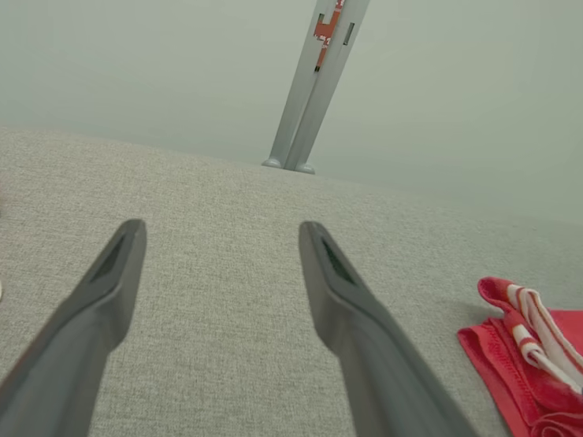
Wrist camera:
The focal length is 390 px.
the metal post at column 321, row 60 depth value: 26 in
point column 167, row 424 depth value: 7 in
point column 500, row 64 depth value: 29 in
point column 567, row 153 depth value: 35 in
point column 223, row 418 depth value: 7 in
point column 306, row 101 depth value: 28 in
